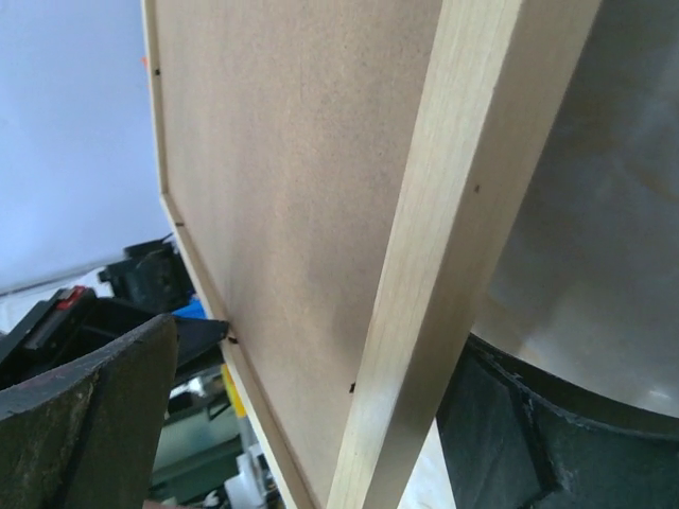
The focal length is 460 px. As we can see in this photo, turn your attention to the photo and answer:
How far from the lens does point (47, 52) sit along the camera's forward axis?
1.956 feet

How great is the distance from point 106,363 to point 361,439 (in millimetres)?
65

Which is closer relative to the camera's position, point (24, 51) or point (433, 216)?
point (433, 216)

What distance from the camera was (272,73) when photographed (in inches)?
6.66

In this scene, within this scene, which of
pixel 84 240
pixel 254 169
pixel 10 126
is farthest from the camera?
pixel 84 240

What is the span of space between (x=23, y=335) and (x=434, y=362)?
0.224 meters

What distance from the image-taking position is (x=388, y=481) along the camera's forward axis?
12.1 centimetres

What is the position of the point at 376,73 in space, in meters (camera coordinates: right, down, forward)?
(0.009, -0.046, 0.118)

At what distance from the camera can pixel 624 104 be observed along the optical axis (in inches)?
3.98

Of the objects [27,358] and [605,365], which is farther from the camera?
[27,358]

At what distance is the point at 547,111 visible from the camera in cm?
7.4

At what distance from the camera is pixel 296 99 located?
15.5 centimetres

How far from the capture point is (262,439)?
0.718ft

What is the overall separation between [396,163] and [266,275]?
0.106 metres

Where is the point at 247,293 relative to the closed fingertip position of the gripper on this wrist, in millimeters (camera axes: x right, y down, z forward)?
(-35, -2, 86)

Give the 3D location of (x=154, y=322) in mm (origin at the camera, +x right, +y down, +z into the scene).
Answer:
(-52, 19, 124)

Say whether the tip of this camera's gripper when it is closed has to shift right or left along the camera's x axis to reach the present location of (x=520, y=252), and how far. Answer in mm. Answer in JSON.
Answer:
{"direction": "right", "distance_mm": 67}

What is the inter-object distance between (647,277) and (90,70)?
0.732m

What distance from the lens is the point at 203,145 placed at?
0.266m

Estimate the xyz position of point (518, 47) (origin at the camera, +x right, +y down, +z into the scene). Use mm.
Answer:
(25, -29, 66)

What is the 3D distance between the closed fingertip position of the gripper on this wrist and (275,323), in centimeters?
5.9

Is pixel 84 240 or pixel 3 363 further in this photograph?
pixel 84 240

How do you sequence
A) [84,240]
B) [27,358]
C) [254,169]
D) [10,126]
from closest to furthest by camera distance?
[254,169] → [27,358] → [10,126] → [84,240]

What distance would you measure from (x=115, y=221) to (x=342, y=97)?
0.812 metres

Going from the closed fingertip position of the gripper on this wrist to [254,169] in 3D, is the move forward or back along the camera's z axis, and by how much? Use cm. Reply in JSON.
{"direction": "forward", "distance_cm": 5.0}

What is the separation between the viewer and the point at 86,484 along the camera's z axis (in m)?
0.082
